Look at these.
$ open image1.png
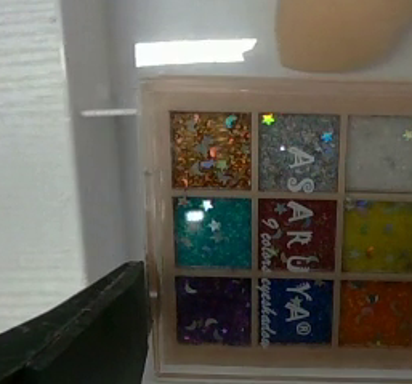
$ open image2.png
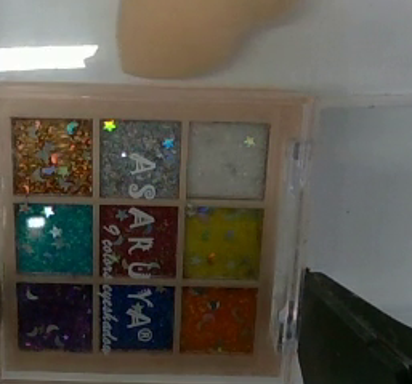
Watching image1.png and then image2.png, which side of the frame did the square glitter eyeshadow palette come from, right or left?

right

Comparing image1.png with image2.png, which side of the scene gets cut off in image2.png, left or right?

left

